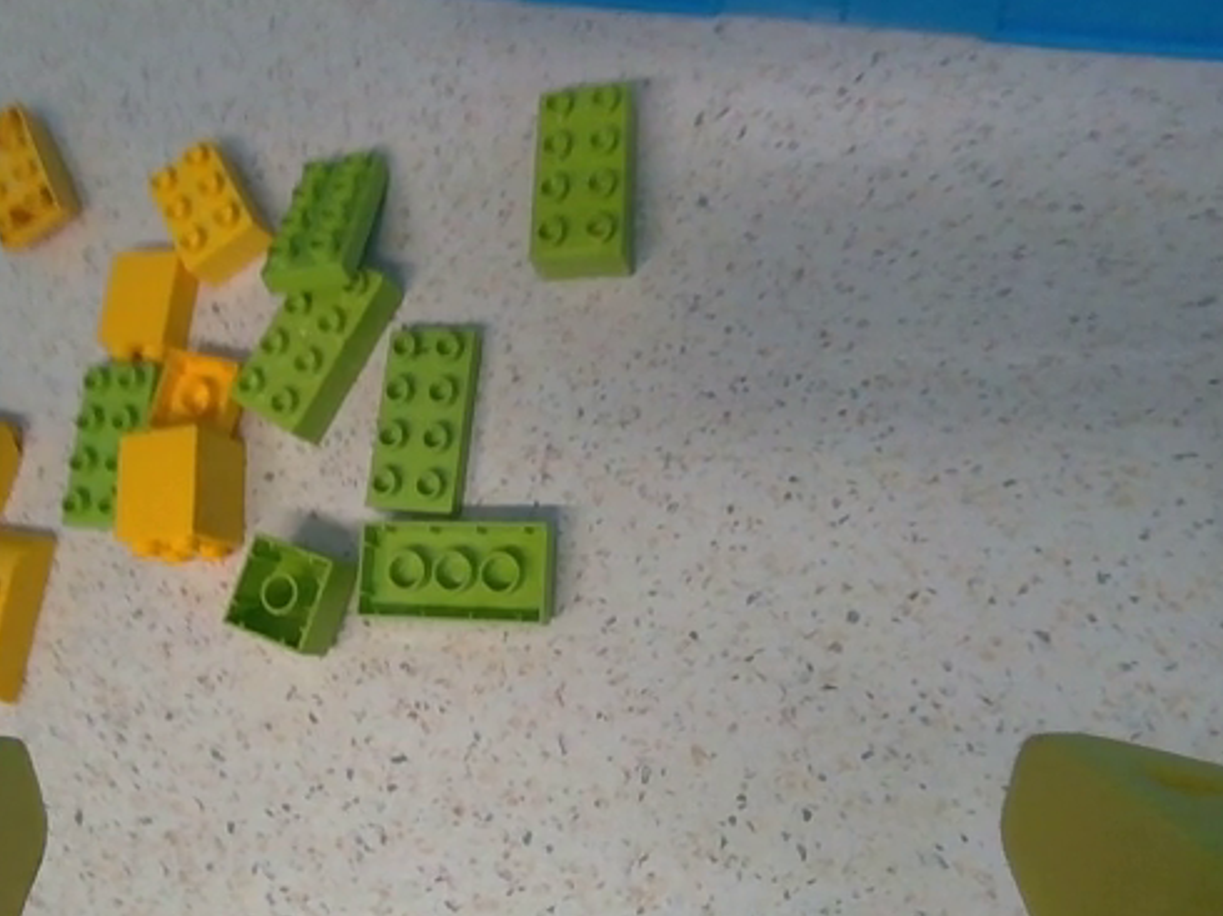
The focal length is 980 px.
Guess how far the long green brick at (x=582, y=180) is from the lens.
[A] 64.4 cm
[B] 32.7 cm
B
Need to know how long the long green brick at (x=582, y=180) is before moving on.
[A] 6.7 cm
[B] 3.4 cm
A
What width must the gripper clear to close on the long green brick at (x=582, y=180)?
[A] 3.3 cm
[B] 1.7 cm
A
